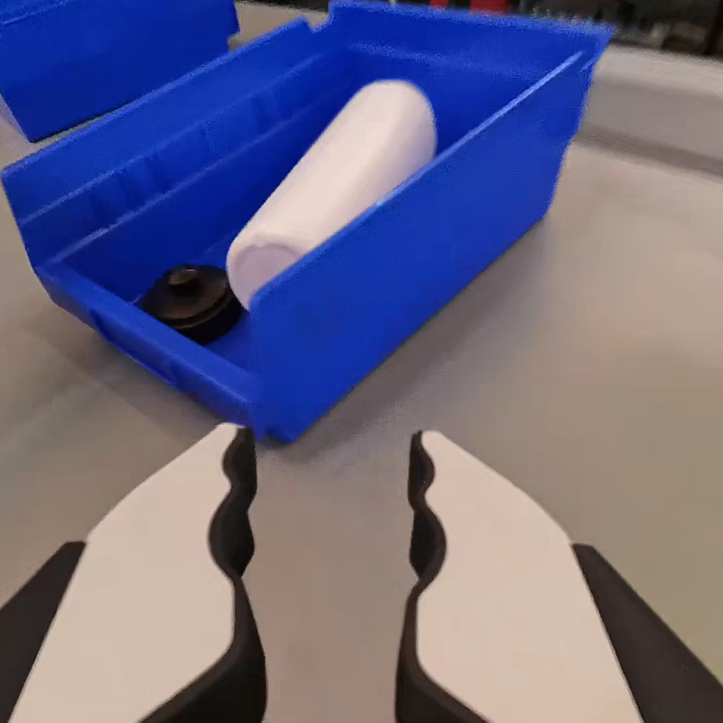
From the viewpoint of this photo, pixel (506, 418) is 11.7 in away.
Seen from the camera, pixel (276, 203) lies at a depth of 13.4 in.
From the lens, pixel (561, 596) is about 3.1 in away.
